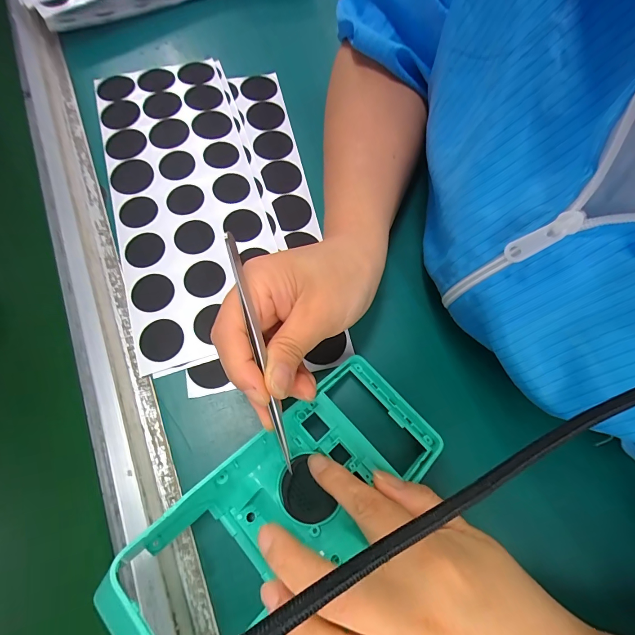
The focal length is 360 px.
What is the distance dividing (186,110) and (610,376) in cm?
37.0

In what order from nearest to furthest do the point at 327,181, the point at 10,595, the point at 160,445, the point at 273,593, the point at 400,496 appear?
the point at 273,593 → the point at 400,496 → the point at 160,445 → the point at 327,181 → the point at 10,595

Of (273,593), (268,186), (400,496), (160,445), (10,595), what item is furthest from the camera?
(10,595)

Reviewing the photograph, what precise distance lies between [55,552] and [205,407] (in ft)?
2.379

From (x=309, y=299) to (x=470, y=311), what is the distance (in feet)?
0.317

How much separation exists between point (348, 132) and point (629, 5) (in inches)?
5.81

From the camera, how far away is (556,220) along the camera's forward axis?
0.541 ft

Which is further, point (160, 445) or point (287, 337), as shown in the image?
point (160, 445)

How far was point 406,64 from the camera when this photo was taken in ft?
0.809

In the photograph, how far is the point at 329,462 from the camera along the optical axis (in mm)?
204

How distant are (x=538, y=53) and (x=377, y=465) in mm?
216

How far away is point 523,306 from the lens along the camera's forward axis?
186 mm

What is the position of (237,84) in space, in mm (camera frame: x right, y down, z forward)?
(-77, -225, 347)

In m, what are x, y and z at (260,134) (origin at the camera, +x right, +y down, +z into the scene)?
(-0.052, -0.166, 0.325)

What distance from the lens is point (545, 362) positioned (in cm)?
18.8

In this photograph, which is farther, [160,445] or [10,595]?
[10,595]

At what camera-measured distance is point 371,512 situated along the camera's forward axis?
0.176 m

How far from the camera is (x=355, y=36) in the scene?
0.790 ft

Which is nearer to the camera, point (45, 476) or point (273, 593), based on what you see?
point (273, 593)

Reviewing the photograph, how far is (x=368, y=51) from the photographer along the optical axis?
24.5 cm

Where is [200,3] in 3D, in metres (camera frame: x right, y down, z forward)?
(-0.131, -0.350, 0.398)

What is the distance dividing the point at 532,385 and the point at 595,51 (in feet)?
0.510

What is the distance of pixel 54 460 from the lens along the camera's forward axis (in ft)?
2.348
